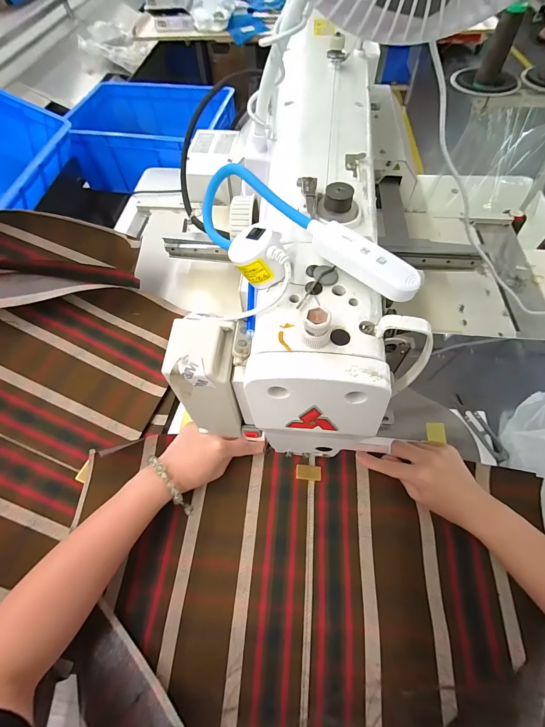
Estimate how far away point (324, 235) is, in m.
0.207
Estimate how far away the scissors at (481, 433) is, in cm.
43.4
